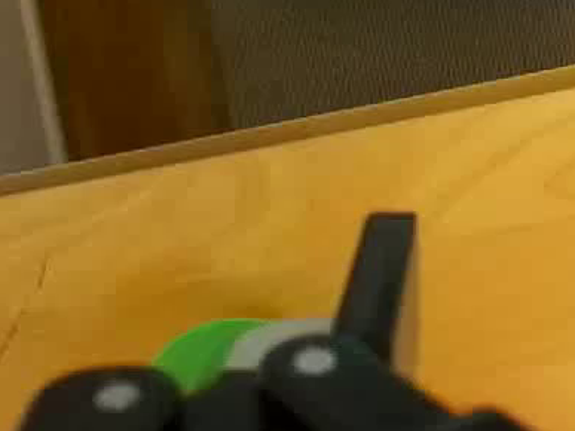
What's the distance to the point at x=18, y=238 from the camera position? Reply in plain English.
=> In camera coordinates, the point at x=18, y=238 has a depth of 66.0 cm.
The point at x=86, y=238: less than 100 cm from camera? True or false?
=> True.
Work out how far the point at x=477, y=242 is from the camera's viewpoint. Reply in plain English.
=> By my estimate, the point at x=477, y=242 is 58.7 cm from the camera.
Can you estimate how far the point at x=370, y=336 is from the point at x=477, y=242? Reply in plain English.
=> The distance from the point at x=477, y=242 to the point at x=370, y=336 is 47.0 cm.
Which one is more distant from the lens: the point at x=150, y=63 or the point at x=370, y=336? Reply in plain English.
=> From the camera's viewpoint, the farther of the point at x=150, y=63 and the point at x=370, y=336 is the point at x=150, y=63.
